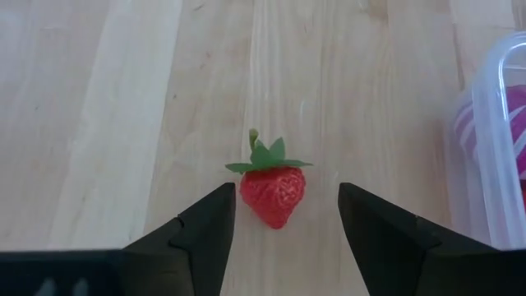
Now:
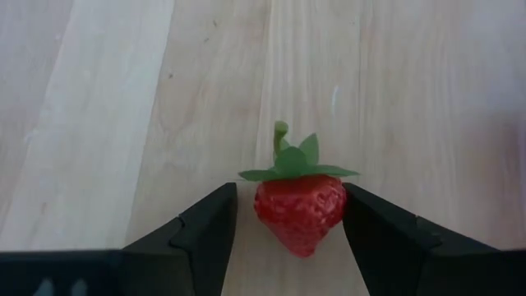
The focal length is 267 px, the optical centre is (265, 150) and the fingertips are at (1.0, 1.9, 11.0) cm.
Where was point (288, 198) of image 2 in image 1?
[262, 183]
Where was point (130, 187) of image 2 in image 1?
[147, 184]
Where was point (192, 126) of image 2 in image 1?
[193, 134]
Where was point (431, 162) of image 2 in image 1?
[377, 157]
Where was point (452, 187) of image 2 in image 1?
[393, 177]
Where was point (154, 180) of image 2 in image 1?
[164, 177]
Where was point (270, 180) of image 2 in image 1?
[250, 171]
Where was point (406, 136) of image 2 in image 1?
[357, 137]
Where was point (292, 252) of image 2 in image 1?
[267, 225]
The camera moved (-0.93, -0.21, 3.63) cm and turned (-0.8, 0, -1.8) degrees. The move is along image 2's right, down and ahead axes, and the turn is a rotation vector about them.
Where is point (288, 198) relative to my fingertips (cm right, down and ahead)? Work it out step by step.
Same point in image 1: (262, 183)
Lens distortion: small
Corrected for the turn = (262, 183) rotated by (0.8, 0, 1.8) degrees = (261, 179)
Disparity in x = 261 - 288 = -27 px
Pixels from centre = 261 - 265 = -4 px
Depth = (focal length * move right - pixels from centre * move ahead) / disparity = (267 * (-0.93) - (-4) * 3.63) / (-27) = (-248.31 - (-14.52)) / (-27) = -233.79 / (-27) = 8.7 cm
Right of the camera = (x - centre x) * depth / focal length = (288 - 265) * 8.7 / 267 = 0.7 cm
Down from the camera = (y - centre y) * depth / focal length = (198 - 150) * 8.7 / 267 = 1.6 cm
Offset = (right, down, depth) - fingertips = (0.7, 1.6, 8.7) - (1.0, 1.9, 11.0) = (-0.3, -0.3, -2.3) cm
Between the fingers? maybe
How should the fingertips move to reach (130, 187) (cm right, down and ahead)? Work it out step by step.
Same point in image 1: (147, 184)
Lens distortion: small
Corrected for the turn = (147, 184) rotated by (0.8, 0, 1.8) degrees = (146, 177)
Disparity in x = 146 - 130 = 16 px
Pixels from centre = 146 - 265 = -119 px
Depth = (focal length * move right - pixels from centre * move ahead) / disparity = (267 * (-0.93) - (-119) * 3.63) / 16 = (-248.31 - (-431.97)) / 16 = 183.66 / 16 = 11.5 cm
Right of the camera = (x - centre x) * depth / focal length = (130 - 265) * 11.5 / 267 = -5.8 cm
Down from the camera = (y - centre y) * depth / focal length = (187 - 150) * 11.5 / 267 = 1.6 cm
Offset = (right, down, depth) - fingertips = (-5.8, 1.6, 11.5) - (1.0, 1.9, 11.0) = (-6.8, -0.3, 0.5) cm
Between the fingers? no
